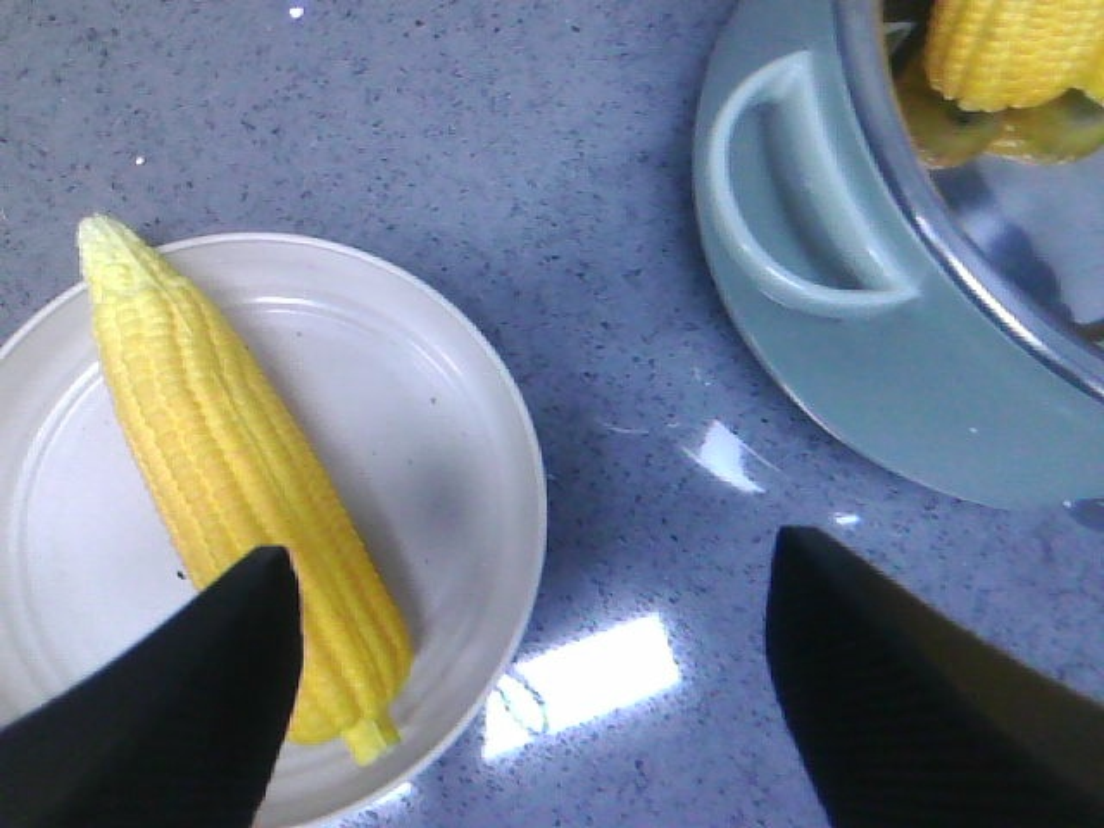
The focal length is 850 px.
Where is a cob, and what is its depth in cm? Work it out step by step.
Pixel: (235, 475)
Opposite edges: (93, 217), (379, 751)
Size in pixels = sqrt((379 - 93)^2 + (751 - 217)^2) = 606 px
Physical size: about 19.3 cm
Depth = focal length * physical size / size in pixels = 850 * 19.3 / 606 = 27.1 cm
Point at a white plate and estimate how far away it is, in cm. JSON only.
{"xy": [407, 404], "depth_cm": 31.3}
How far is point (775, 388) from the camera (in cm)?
34.0
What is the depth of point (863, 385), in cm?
26.5
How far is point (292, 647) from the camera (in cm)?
11.4
